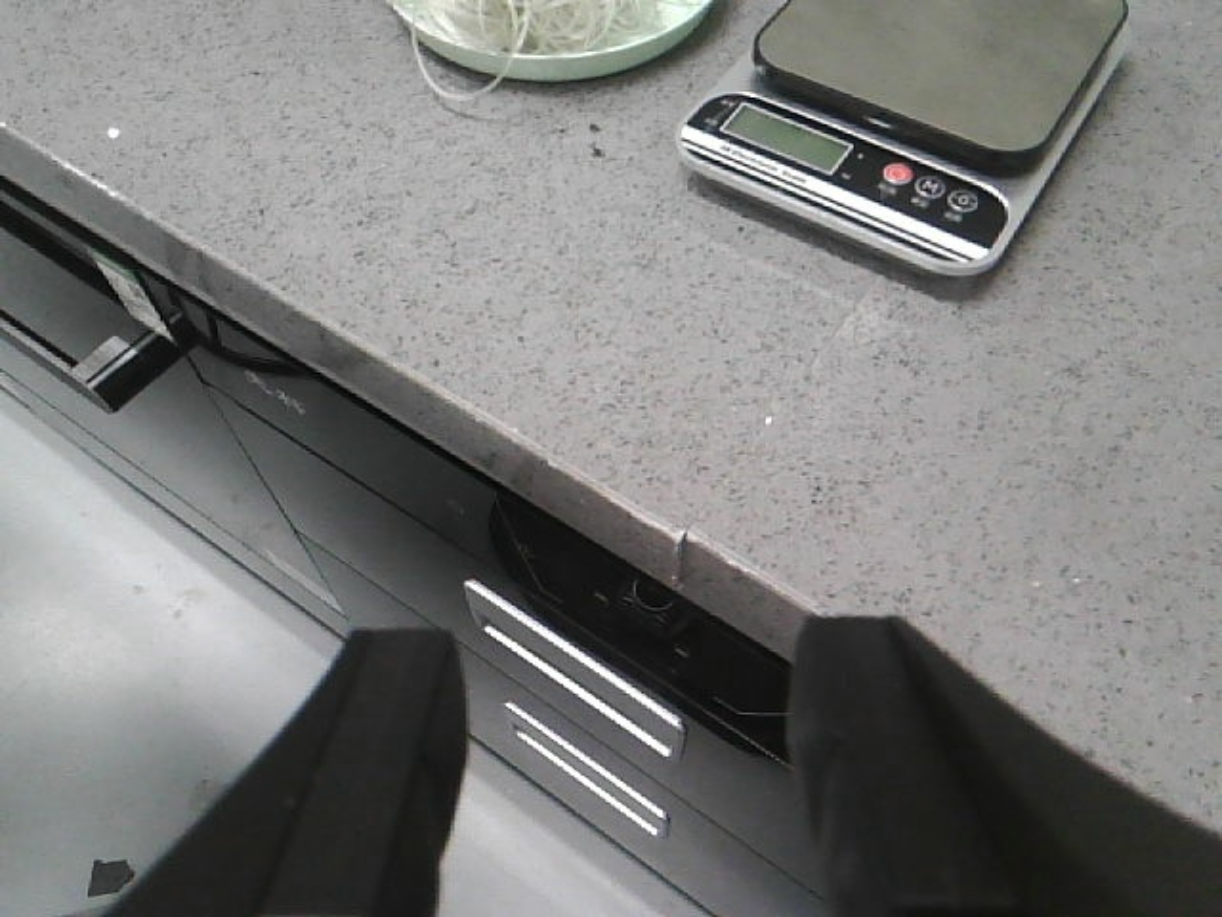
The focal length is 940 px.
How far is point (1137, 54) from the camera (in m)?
0.470
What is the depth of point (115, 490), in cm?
146.8
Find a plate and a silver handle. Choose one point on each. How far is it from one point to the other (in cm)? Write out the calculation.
Plate: at (634, 52), depth: about 45.3 cm
Silver handle: at (520, 631), depth: about 63.2 cm
Difference in the image plane: about 32.3 cm
Depth difference = 63.2 - 45.3 = 17.9 cm
Straight-line distance = sqrt(difference in the image plane^2 + depth difference^2) = sqrt(32.3^2 + 17.9^2) = 36.9 cm
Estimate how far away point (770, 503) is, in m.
0.335
